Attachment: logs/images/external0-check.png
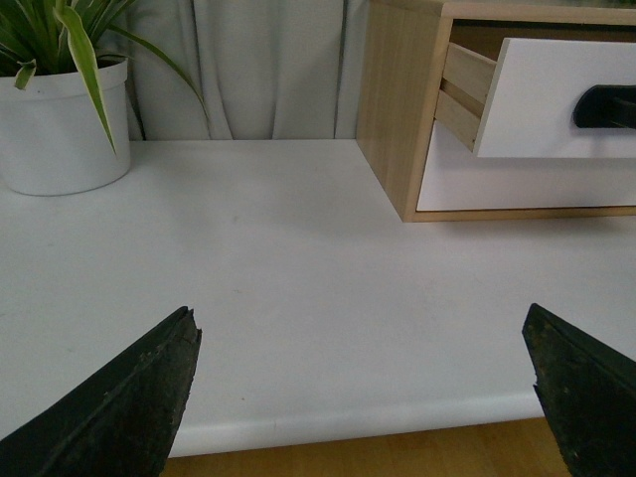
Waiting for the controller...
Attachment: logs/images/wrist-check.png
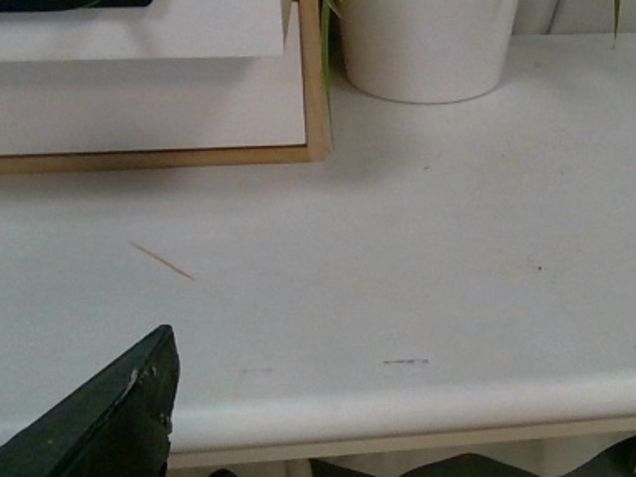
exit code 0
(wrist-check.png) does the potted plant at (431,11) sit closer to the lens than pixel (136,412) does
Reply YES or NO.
NO
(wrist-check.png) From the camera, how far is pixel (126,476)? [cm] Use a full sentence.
The range from the camera to pixel (126,476) is 8.8 cm.
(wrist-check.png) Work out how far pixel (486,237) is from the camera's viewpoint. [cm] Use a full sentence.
Along the camera's viewing axis, pixel (486,237) is 38.9 cm out.
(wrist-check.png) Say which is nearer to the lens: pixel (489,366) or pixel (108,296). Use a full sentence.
Of pixel (489,366) and pixel (108,296), nearest the camera position is pixel (489,366).
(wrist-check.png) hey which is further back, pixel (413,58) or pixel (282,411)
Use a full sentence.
Comparing how far pixel (413,58) and pixel (282,411) are from the camera, the farther is pixel (413,58).
